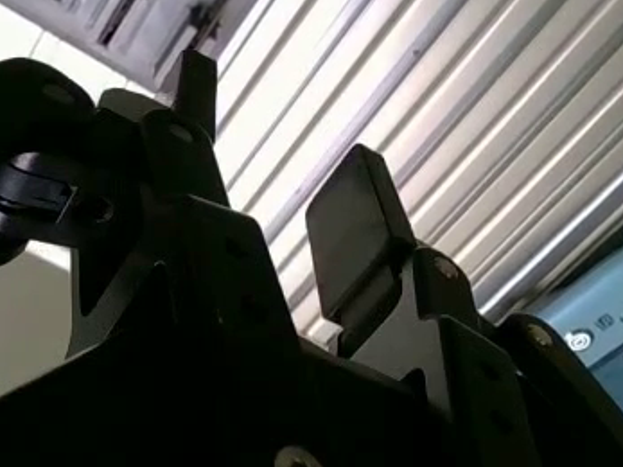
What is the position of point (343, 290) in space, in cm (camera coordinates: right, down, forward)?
(0.6, 1.0, 13.3)

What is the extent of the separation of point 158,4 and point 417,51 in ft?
0.425

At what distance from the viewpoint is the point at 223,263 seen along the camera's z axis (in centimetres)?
8.4

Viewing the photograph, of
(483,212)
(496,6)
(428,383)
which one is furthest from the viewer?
(483,212)

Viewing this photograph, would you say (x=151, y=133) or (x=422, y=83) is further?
(x=422, y=83)

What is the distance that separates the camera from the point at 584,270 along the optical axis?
0.441 metres

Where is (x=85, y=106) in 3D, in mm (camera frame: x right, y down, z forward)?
(-35, -20, 106)

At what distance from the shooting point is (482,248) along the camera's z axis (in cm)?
42.6

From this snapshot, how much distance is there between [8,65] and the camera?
103 mm

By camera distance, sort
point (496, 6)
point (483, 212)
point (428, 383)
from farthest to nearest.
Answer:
point (483, 212)
point (496, 6)
point (428, 383)

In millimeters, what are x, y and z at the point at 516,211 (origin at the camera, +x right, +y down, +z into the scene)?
(114, -13, 413)

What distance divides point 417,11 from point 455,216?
124mm

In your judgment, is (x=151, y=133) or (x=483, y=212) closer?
(x=151, y=133)

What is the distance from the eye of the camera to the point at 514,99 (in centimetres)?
37.4

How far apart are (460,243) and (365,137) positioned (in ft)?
0.301

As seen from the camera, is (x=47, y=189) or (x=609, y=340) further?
(x=609, y=340)

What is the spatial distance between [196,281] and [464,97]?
1.034 ft

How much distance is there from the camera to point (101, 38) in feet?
1.045

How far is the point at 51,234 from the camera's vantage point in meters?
0.107

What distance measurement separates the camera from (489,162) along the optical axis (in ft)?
1.293

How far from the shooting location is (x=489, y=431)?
0.280 ft

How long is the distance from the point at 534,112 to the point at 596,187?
0.207 ft

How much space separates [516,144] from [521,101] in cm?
2.6
